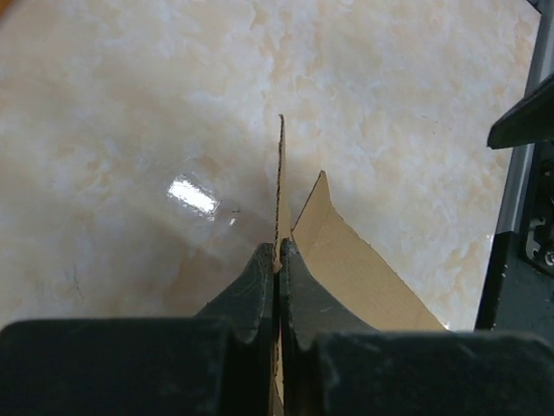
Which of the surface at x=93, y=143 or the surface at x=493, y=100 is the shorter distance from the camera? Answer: That would be the surface at x=93, y=143.
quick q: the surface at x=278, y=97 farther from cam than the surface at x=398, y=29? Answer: no
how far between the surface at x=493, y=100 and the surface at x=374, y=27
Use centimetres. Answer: Just about 16.5 cm.
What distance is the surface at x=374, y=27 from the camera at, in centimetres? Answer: The surface at x=374, y=27 sits about 37.5 cm away.
